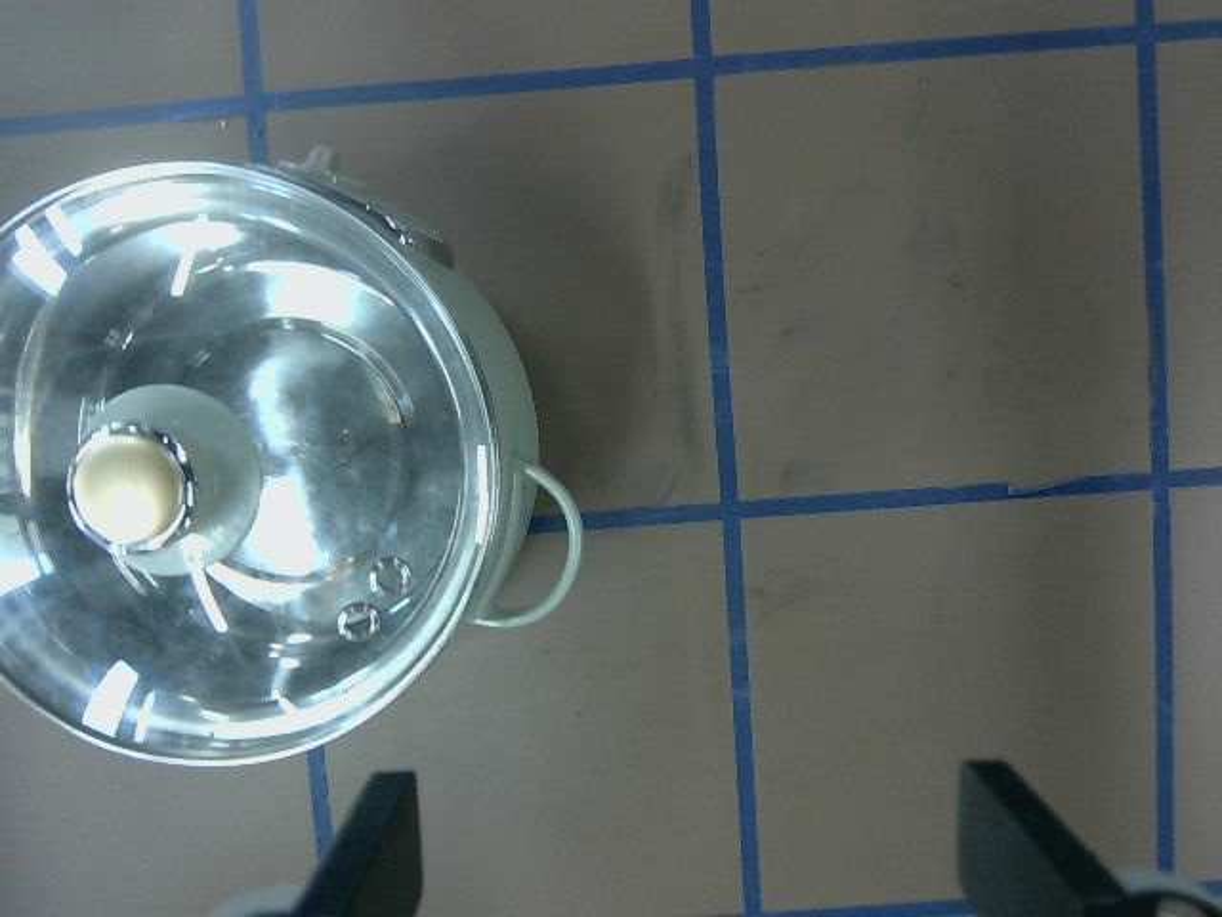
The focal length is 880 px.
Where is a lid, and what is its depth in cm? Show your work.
Position in the image: (249, 449)
Opposite edges: (249, 169), (249, 759)
Apparent size = 759 - 169 = 590 px
Physical size ≈ 23.4 cm
Distance from the camera = focal length × physical size / apparent size = 880 × 23.4 / 590 = 34.9 cm
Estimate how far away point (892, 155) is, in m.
0.472
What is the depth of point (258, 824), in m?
0.508
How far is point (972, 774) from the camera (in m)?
0.141
